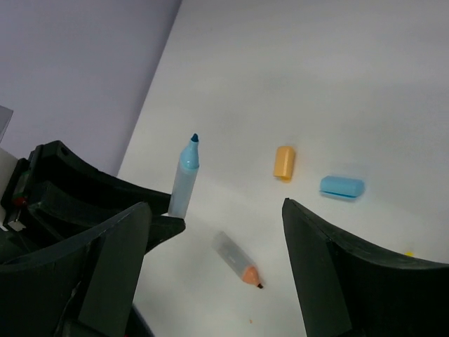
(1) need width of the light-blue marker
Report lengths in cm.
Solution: roughly 1.6 centimeters
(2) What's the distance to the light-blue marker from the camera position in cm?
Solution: Its depth is about 21.0 centimeters.
